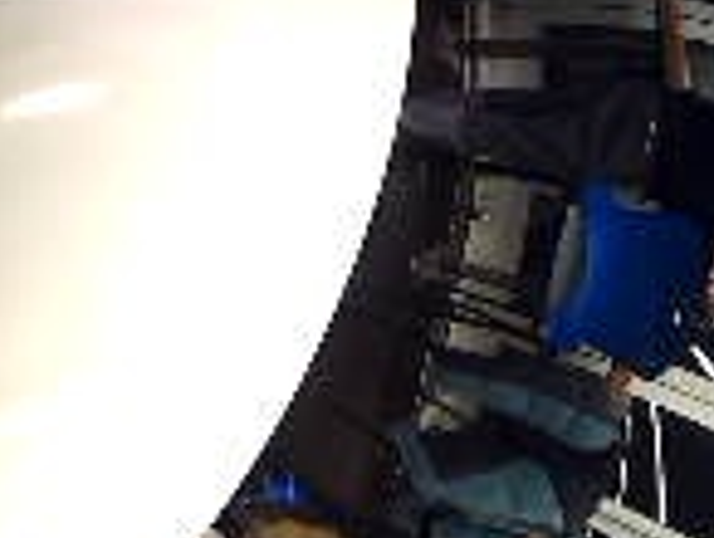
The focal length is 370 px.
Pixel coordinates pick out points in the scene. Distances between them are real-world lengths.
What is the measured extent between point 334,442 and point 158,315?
169.6cm

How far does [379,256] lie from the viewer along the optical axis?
155.0cm

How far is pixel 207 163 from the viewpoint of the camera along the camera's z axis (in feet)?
0.420

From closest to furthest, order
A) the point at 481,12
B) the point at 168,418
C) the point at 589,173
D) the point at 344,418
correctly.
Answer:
the point at 168,418, the point at 589,173, the point at 344,418, the point at 481,12

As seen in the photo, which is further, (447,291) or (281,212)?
(447,291)

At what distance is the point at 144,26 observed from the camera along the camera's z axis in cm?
9.7

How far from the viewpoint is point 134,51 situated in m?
0.097

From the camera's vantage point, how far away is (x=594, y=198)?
38.67 inches

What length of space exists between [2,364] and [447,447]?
3.946ft

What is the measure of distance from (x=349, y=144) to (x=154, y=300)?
0.122 metres

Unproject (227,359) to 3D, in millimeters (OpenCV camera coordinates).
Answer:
(-57, 41, 155)

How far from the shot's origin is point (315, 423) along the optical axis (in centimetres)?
146.5

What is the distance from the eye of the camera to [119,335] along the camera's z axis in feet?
0.370

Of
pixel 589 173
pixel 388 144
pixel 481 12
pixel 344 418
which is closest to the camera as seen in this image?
pixel 388 144

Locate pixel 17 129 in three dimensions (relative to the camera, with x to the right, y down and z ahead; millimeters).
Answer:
(-95, -45, 74)

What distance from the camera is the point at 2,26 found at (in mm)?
62

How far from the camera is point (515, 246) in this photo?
2225 millimetres

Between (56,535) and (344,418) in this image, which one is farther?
(344,418)

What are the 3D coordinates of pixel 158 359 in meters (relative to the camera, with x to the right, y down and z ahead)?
(-0.077, 0.035, 0.127)

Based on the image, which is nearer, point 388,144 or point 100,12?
point 100,12

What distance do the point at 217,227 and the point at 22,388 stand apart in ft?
0.313

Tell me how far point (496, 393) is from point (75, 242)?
3.869 ft

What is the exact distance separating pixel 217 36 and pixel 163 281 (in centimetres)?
9.5
